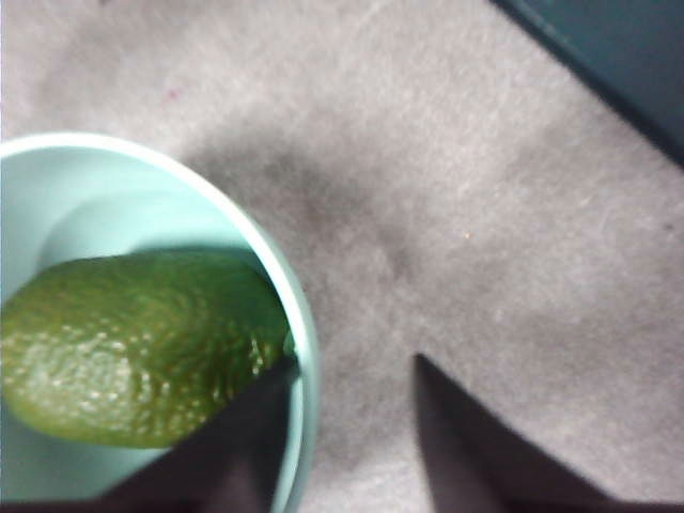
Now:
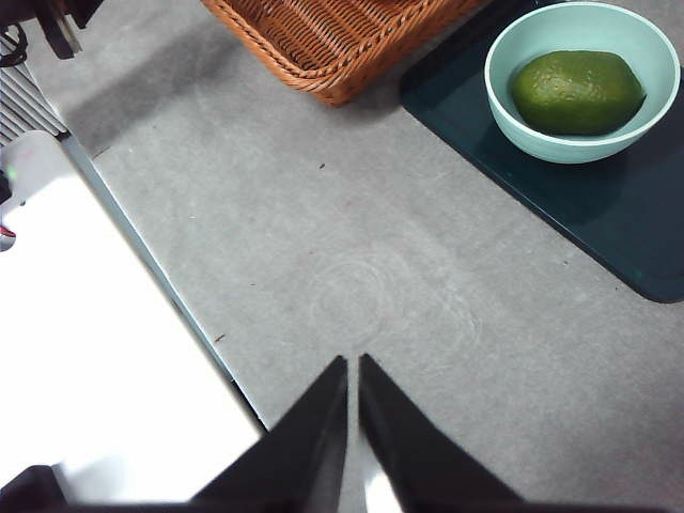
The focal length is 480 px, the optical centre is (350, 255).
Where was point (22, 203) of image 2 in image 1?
out of view
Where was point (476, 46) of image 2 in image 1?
out of view
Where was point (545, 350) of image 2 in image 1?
[606, 431]
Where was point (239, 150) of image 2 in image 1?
out of view
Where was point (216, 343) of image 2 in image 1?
out of view
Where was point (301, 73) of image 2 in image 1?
out of view
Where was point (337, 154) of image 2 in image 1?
out of view
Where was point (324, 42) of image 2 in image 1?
out of view
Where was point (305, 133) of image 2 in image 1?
out of view
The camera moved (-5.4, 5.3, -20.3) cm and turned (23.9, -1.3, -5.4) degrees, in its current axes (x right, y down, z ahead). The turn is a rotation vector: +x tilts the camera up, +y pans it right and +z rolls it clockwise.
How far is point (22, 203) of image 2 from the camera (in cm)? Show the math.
Same point in image 1: out of view, so can't triangulate
Estimated depth ≈ 43.3 cm
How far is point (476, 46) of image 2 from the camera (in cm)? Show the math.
Same point in image 1: out of view, so can't triangulate
Estimated depth ≈ 41.3 cm
